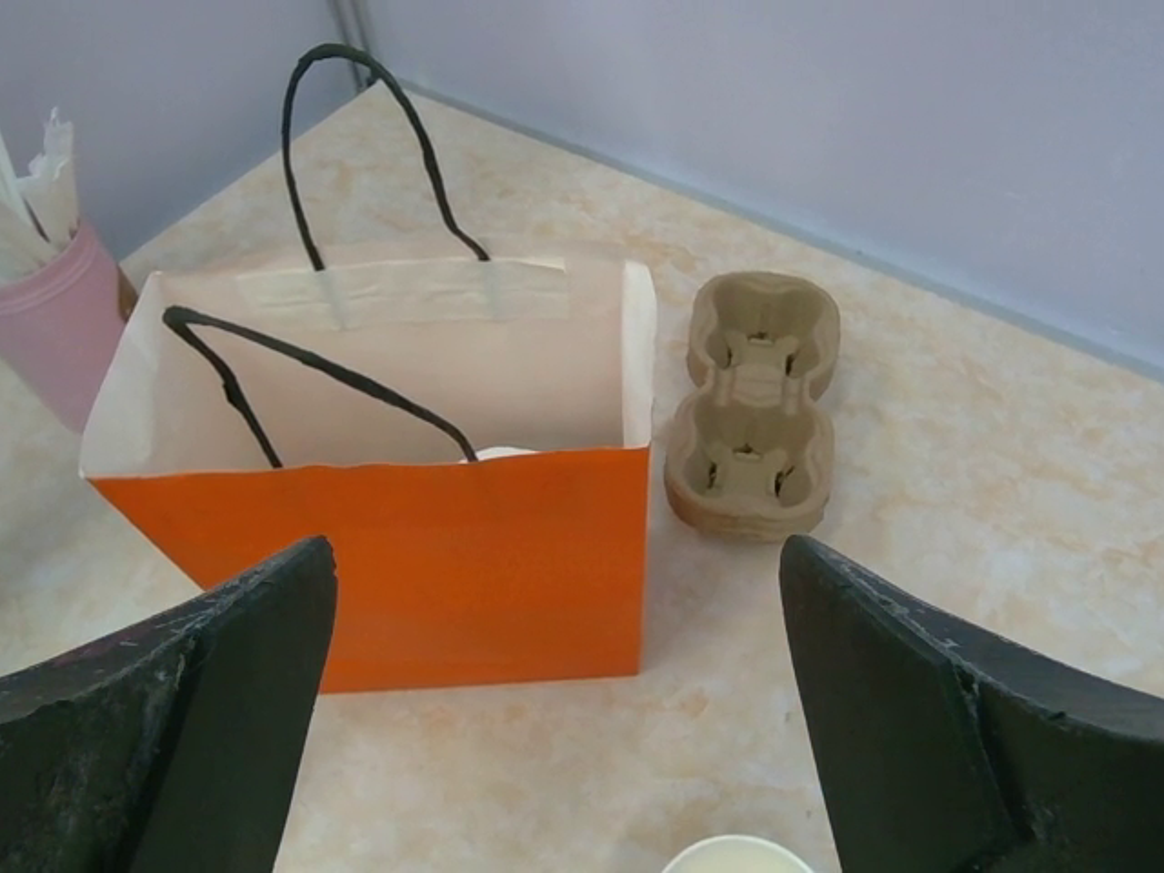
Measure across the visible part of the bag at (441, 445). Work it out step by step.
True span ≈ 25.6 cm
Edges: (210, 269), (642, 599)
Span in the image = sqrt((642 - 210)^2 + (599 - 269)^2) = 544 px
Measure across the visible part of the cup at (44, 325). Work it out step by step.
True span ≈ 10.7 cm
Edges: (6, 363), (114, 259)
Span in the image = sqrt((114 - 6)^2 + (363 - 259)^2) = 150 px
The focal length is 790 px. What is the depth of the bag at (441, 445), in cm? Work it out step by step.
Distance from the camera = focal length * true span / span in the image = 790 * 25.6 / 544 = 37.2 cm
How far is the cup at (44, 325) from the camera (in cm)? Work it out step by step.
Distance from the camera = focal length * true span / span in the image = 790 * 10.7 / 150 = 56.4 cm
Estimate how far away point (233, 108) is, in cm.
85.6
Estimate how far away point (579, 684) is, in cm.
50.2
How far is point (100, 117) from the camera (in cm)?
74.6
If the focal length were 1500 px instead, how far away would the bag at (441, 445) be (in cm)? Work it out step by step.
Distance from the camera = focal length * true span / span in the image = 1500 * 25.6 / 544 = 70.6 cm
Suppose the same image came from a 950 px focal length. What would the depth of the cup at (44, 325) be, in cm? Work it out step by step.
Distance from the camera = focal length * true span / span in the image = 950 * 10.7 / 150 = 67.8 cm
